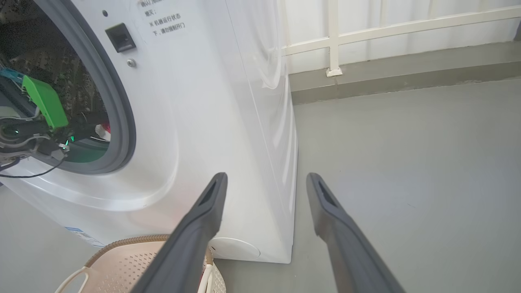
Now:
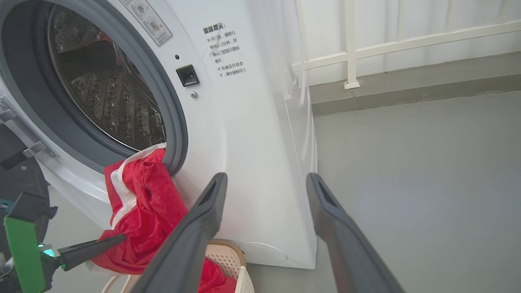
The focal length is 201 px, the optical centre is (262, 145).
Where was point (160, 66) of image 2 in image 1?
[88, 28]
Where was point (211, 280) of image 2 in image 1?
hidden
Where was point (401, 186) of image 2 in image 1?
[381, 175]
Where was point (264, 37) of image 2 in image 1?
out of view
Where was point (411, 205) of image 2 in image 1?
[390, 194]
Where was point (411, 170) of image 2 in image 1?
[391, 158]
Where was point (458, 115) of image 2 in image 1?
[438, 103]
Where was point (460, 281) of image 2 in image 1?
[439, 273]
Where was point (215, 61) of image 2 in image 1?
[146, 13]
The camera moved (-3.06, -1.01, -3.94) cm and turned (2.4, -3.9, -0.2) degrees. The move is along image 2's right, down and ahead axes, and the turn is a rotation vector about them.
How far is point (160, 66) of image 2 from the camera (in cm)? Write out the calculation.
Match in image 1: (88, 28)
Lens distortion: too large to triangulate
Depth by eye ≈ 23.4 cm
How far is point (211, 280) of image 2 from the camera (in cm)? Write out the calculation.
Match in image 1: hidden, so can't triangulate
Depth by eye ≈ 41.7 cm
